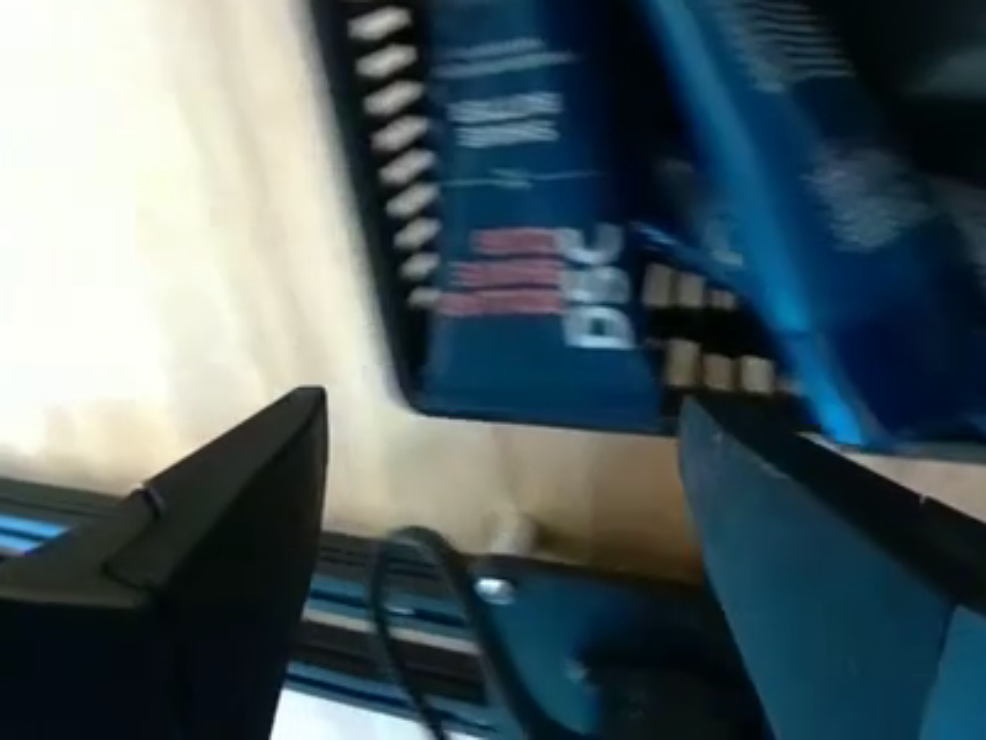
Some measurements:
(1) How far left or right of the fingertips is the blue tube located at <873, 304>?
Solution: right: 5.4 cm
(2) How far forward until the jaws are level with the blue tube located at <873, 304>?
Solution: 1.2 cm
